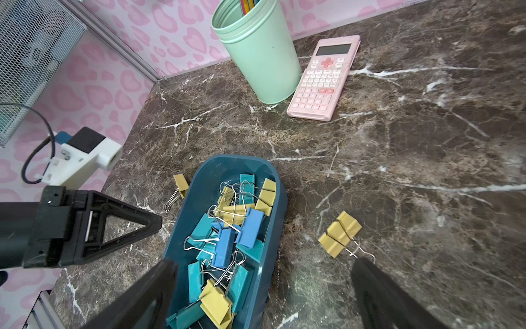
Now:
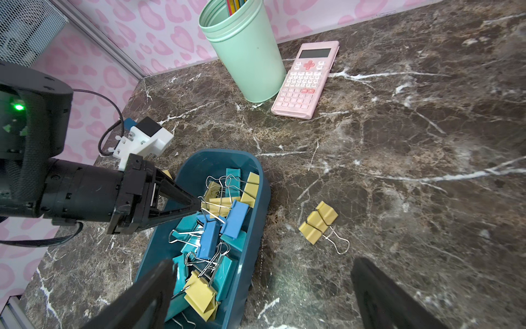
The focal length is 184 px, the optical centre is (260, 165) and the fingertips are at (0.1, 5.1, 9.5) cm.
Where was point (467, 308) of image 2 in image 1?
out of view
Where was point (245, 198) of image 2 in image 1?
[259, 205]
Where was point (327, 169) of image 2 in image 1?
[349, 176]
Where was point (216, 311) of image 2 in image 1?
[232, 323]
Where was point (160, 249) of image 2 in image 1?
[176, 255]
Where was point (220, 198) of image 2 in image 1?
[234, 206]
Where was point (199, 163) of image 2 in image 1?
[212, 168]
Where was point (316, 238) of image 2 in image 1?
[337, 251]
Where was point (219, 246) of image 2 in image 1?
[234, 254]
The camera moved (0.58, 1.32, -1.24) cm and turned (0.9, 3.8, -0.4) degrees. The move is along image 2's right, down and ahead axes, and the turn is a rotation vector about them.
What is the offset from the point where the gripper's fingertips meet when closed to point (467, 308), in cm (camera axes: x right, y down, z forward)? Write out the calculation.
In image 1: out of view, so can't triangulate
Depth by eye ≈ 17.6 cm
Right of the camera ≈ 19.8 cm
Down from the camera ≈ 12.8 cm
Offset = (right, down, depth) − fingertips = (19.8, 12.8, 17.6) − (0.1, 5.1, 9.5) = (19.7, 7.7, 8.1) cm
Would the fingertips close on that exact spot? no
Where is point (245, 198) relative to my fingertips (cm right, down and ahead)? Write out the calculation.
In image 1: (259, 205)
Lens distortion: small
Corrected for the turn = (259, 205) rotated by (-0.9, -3.8, 0.4) degrees = (246, 208)
Disparity in y = 208 − 198 = 10 px
Pixels from centre = 208 − 165 = 43 px
Depth = (focal length × move down − pixels from centre × move ahead) / disparity = (184 × 1.32 − 43 × (-1.24)) / 10 = (242.88 − (-53.32)) / 10 = 296.2 / 10 = 29.6 cm
Right of the camera ≈ -2.6 cm
Down from the camera ≈ 5.0 cm
Offset = (right, down, depth) − fingertips = (-2.6, 5.0, 29.6) − (0.1, 5.1, 9.5) = (-2.7, -0.1, 20.1) cm
Would the fingertips close on that exact spot? no
